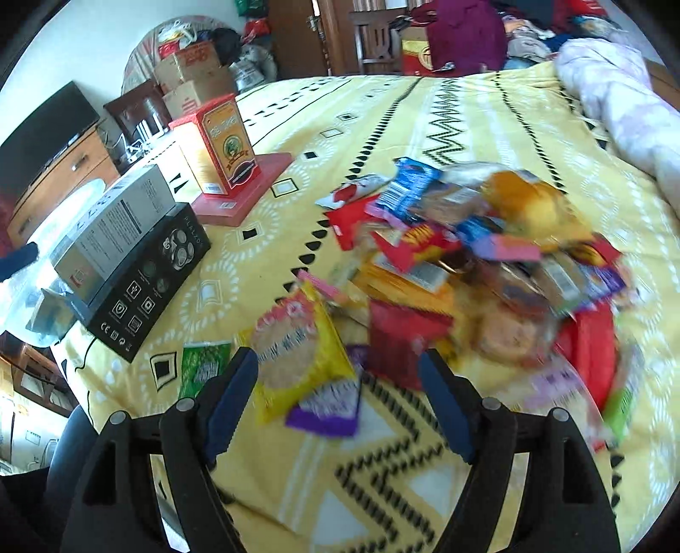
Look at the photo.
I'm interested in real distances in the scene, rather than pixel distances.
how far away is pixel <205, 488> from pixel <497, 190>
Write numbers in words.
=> twenty-four centimetres
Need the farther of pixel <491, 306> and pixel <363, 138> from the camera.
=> pixel <363, 138>
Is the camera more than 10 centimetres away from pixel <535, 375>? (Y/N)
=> Y
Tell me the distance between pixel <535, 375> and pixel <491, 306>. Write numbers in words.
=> seven centimetres
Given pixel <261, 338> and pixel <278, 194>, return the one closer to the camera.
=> pixel <261, 338>
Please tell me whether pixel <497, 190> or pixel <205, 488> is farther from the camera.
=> pixel <497, 190>
